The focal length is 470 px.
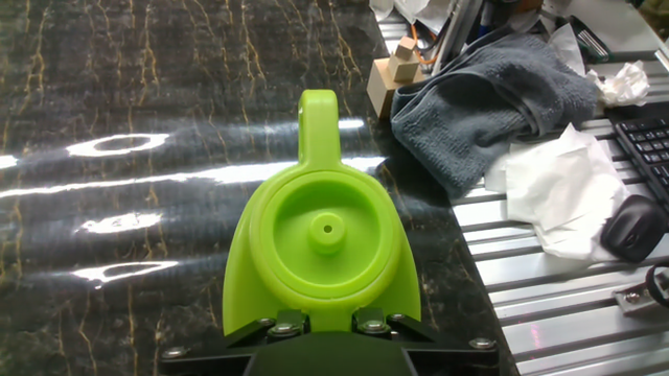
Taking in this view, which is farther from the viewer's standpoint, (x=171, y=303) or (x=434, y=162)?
(x=434, y=162)

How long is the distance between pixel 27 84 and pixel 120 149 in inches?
6.84

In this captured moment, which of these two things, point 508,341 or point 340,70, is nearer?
point 508,341

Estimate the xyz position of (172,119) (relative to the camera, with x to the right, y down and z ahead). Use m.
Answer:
(-0.221, -0.086, 0.636)

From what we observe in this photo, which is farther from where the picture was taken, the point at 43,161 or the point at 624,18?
the point at 624,18

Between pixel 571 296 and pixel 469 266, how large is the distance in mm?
125

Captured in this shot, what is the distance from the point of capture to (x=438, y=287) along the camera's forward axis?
550 millimetres

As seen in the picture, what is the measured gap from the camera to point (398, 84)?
64.2 centimetres

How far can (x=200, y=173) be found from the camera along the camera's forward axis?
595 mm

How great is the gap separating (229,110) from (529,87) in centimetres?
41.4

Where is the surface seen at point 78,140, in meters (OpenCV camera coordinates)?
(-0.326, -0.055, 0.599)

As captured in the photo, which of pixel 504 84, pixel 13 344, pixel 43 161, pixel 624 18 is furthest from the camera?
pixel 624 18

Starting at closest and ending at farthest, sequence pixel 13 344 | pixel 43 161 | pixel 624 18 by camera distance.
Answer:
pixel 13 344, pixel 43 161, pixel 624 18

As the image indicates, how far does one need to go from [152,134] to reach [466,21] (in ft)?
1.488

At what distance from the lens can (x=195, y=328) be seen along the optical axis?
0.491m

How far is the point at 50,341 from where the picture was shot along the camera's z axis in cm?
46.8

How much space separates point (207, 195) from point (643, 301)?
1.758 feet

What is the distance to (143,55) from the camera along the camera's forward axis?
69.4 cm

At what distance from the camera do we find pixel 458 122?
639 millimetres

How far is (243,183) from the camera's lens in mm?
595

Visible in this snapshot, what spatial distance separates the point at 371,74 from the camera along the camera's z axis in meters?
0.682

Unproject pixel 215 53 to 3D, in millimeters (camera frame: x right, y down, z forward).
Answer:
(-183, -196, 714)

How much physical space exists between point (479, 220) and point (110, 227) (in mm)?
447
